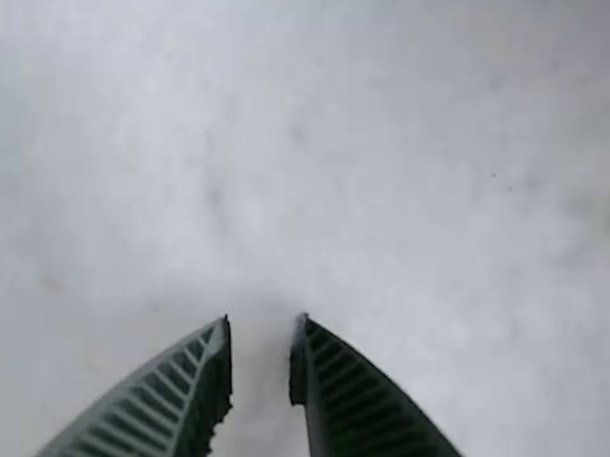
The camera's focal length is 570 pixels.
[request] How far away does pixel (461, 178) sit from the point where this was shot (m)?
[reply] 0.127 meters
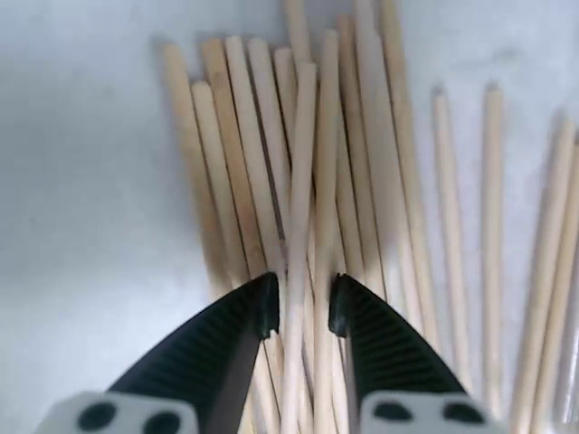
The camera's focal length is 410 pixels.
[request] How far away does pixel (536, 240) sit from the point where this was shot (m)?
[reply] 0.144 meters
